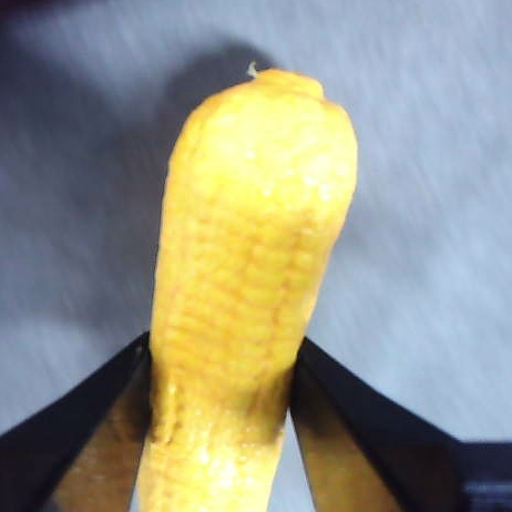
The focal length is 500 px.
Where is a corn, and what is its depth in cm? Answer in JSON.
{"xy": [259, 187], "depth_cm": 9.0}
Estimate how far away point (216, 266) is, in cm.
9.7
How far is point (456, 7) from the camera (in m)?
0.134
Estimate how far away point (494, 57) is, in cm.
13.8
